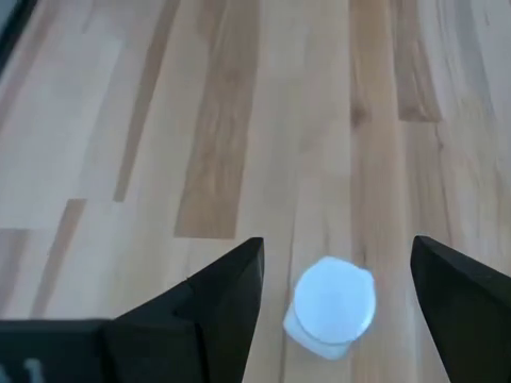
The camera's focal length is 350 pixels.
the white bottle offset from fingertips along pointing direction ... 3.7 cm
up/down move to align with the white bottle (tool frame) ... Down by 5.1 cm
